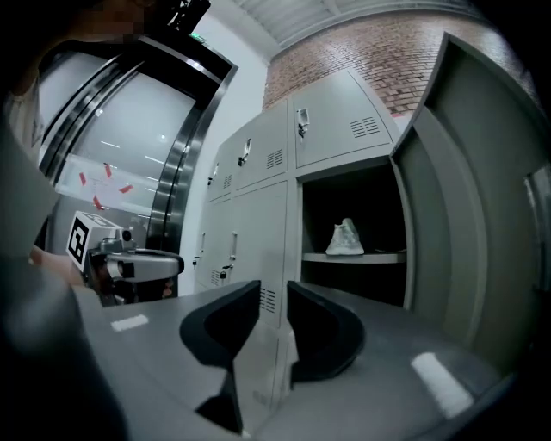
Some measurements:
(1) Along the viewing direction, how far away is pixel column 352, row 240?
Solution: About 27.2 centimeters.
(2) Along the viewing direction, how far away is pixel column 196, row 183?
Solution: About 71.5 centimeters.
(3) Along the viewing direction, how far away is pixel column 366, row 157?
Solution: About 25.1 centimeters.
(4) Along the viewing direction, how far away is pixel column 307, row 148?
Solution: About 35.7 centimeters.
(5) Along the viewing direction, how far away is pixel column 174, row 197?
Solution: About 60.3 centimeters.
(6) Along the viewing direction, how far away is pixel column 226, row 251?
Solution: About 48.9 centimeters.
